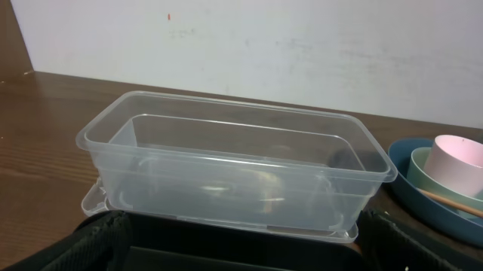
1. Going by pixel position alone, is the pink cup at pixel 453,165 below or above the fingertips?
The pink cup at pixel 453,165 appears above the fingertips in the photo.
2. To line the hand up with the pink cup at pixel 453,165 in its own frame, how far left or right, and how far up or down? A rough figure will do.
It's 26 cm to the right and 10 cm down in the gripper's frame.
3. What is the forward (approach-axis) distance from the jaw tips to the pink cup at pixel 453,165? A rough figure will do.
About 19 cm along the axis.
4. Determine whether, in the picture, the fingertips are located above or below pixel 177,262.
In the picture, the fingertips are above pixel 177,262.
